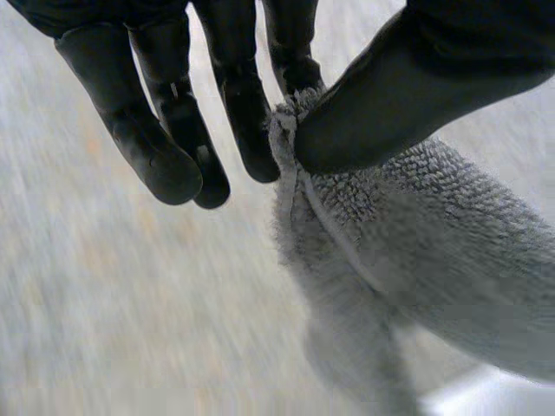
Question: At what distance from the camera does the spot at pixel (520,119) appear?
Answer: about 70.5 centimetres

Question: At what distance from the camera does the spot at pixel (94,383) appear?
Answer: about 48.6 centimetres

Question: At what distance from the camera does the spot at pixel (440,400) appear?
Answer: about 54.8 centimetres

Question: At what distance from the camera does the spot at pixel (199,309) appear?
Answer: about 52.8 centimetres

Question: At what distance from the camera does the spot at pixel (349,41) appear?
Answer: about 68.0 centimetres

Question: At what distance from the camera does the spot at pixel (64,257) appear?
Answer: about 51.3 centimetres

